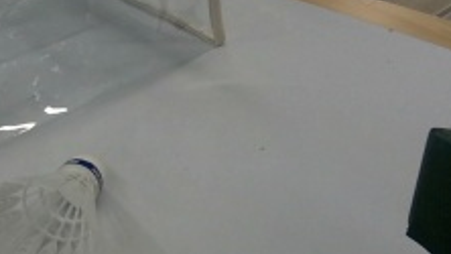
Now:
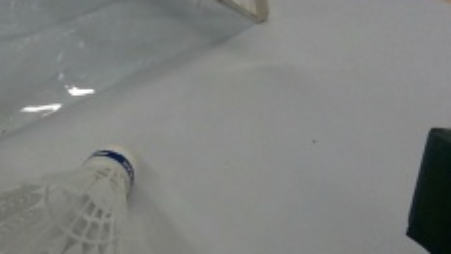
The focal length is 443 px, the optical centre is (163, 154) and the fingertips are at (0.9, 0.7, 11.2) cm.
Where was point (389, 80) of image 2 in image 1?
[331, 95]
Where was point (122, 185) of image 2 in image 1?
[92, 189]
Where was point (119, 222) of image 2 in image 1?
[89, 219]
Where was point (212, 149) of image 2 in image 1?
[173, 158]
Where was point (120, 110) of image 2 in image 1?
[91, 126]
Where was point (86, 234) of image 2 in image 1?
[60, 233]
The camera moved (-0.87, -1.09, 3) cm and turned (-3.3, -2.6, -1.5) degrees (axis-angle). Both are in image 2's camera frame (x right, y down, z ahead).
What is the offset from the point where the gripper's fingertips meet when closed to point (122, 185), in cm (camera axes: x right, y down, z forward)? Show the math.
In image 1: (92, 189)
Lens distortion: small
Without the rotation = (92, 189) rotated by (3.3, 2.6, 1.5) degrees = (112, 162)
Disparity in y = 162 - 185 = -23 px
Pixels from centre = 162 - 154 = 8 px
Depth = (focal length * move down - pixels from centre * move ahead) / disparity = (443 * (-1.09) - 8 * 3) / (-23) = (-482.87 - 24) / (-23) = -506.87 / (-23) = 22.0 cm
Right of the camera = (x - centre x) * depth / focal length = (122 - 163) * 22.0 / 443 = -2.0 cm
Down from the camera = (y - centre y) * depth / focal length = (185 - 154) * 22.0 / 443 = 1.5 cm
Offset = (right, down, depth) - fingertips = (-2.0, 1.5, 22.0) - (0.9, 0.7, 11.2) = (-2.9, 0.8, 10.8) cm
Between the fingers? no
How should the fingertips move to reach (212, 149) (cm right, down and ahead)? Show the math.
In image 1: (173, 158)
Lens distortion: small
Without the rotation = (173, 158) rotated by (3.3, 2.6, 1.5) degrees = (193, 133)
Disparity in x = 193 - 212 = -19 px
Pixels from centre = 193 - 163 = 30 px
Depth = (focal length * move right - pixels from centre * move ahead) / disparity = (443 * (-0.87) - 30 * 3) / (-19) = (-385.41 - 90) / (-19) = -475.41 / (-19) = 25.0 cm
Right of the camera = (x - centre x) * depth / focal length = (212 - 163) * 25.0 / 443 = 2.8 cm
Down from the camera = (y - centre y) * depth / focal length = (149 - 154) * 25.0 / 443 = -0.3 cm
Offset = (right, down, depth) - fingertips = (2.8, -0.3, 25.0) - (0.9, 0.7, 11.2) = (1.9, -1.0, 13.8) cm
Between the fingers? no
